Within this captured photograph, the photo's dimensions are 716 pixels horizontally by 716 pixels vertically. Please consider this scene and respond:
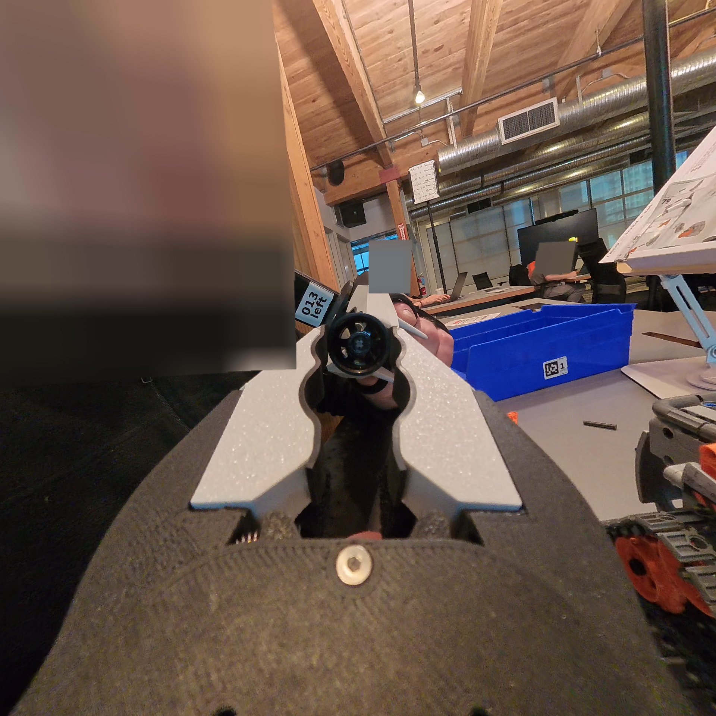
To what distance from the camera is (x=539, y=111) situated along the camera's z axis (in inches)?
147.83

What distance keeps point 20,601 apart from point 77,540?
0.038 meters

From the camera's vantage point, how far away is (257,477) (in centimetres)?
6.7

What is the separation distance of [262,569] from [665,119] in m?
1.379

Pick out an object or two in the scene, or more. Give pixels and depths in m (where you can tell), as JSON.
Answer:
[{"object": "blue bin", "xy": [542, 348], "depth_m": 0.471}, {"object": "loose black pin", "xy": [599, 425], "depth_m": 0.352}, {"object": "stand", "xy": [680, 297], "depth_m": 0.417}, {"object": "tracked toy vehicle", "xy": [682, 503]}]

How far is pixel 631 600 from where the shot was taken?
0.161ft

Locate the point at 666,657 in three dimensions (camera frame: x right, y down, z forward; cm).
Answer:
(15.1, 14.7, 14.7)

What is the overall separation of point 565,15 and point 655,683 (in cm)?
532.0

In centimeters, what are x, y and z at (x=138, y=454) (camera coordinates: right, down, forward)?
(-18.8, 8.3, 25.7)

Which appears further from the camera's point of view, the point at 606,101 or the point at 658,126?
the point at 606,101

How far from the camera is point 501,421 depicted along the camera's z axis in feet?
0.269

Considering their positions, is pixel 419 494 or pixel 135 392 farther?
pixel 135 392

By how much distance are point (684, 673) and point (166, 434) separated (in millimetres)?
368

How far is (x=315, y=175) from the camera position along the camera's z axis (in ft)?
16.089

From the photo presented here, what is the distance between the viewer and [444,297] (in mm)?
2326

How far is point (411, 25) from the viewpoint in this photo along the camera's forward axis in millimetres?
2779

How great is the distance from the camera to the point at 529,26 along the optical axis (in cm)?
321.8
